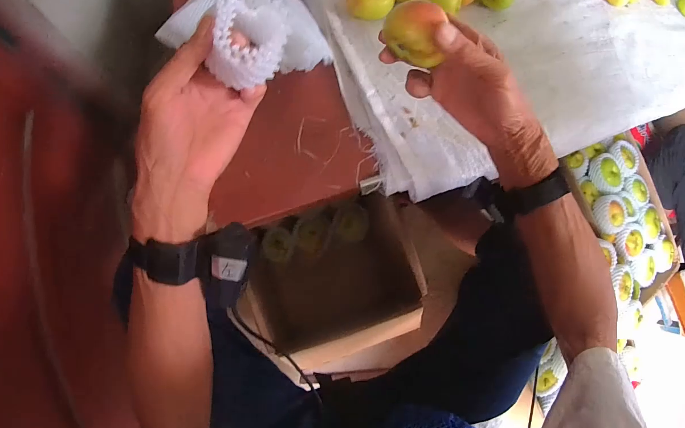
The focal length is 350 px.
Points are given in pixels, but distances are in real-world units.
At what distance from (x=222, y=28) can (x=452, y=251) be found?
2.120ft

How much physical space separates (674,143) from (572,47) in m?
0.330

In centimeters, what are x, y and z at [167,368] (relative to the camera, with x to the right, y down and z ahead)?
(-15.0, 12.9, 24.9)

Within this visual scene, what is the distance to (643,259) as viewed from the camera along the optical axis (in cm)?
54.4

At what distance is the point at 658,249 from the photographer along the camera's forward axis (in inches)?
21.38

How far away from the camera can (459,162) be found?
1.305 feet

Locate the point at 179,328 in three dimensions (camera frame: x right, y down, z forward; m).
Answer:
(-0.137, 0.094, 0.258)

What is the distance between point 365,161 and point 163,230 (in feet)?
0.828

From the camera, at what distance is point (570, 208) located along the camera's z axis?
290mm

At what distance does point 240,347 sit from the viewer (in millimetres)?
485

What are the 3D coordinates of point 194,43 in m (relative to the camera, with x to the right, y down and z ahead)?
(-0.105, -0.118, 0.208)

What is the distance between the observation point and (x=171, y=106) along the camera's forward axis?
0.218m

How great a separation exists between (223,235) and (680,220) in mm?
920

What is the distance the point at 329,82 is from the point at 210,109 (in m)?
0.213

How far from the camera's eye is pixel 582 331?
0.278 m

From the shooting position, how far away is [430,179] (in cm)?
39.1

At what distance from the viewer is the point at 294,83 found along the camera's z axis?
434 mm
